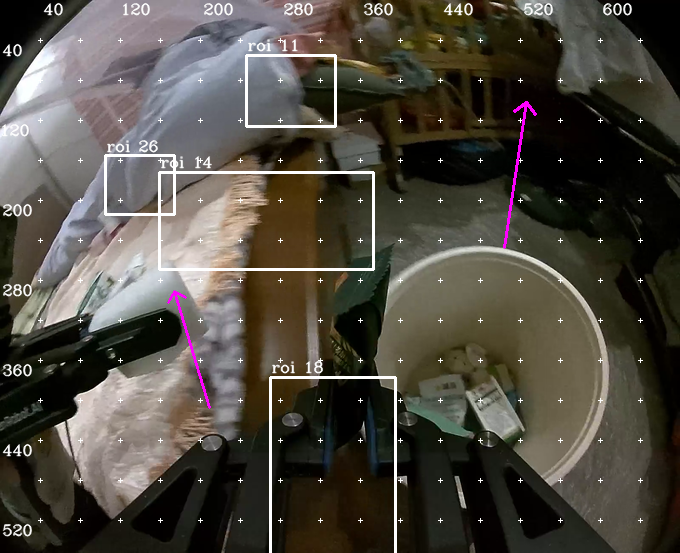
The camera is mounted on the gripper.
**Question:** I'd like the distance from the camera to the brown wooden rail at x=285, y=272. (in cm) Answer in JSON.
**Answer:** {"estimate_cm": 20.7}

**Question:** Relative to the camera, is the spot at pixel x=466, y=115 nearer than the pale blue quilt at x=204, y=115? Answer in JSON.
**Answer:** {"estimate": false}

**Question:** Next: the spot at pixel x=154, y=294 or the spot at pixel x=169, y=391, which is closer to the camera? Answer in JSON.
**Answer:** {"estimate": "spot at pixel x=154, y=294"}

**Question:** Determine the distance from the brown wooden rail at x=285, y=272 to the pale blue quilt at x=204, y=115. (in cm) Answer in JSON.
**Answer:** {"estimate_cm": 25.8}

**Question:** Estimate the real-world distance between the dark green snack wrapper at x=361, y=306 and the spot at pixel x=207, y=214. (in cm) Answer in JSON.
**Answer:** {"estimate_cm": 29.4}

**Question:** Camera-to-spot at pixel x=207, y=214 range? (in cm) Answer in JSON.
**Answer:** {"estimate_cm": 28.6}

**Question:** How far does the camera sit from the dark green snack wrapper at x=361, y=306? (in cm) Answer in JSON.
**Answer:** {"estimate_cm": 7.8}

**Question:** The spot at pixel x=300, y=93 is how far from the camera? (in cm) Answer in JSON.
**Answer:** {"estimate_cm": 26.6}

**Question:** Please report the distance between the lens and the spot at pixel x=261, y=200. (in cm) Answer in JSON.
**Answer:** {"estimate_cm": 28.1}

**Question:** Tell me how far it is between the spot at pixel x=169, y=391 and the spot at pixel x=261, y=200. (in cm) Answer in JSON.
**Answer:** {"estimate_cm": 22.5}

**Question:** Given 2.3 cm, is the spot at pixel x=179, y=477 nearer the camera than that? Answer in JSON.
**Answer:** {"estimate": false}

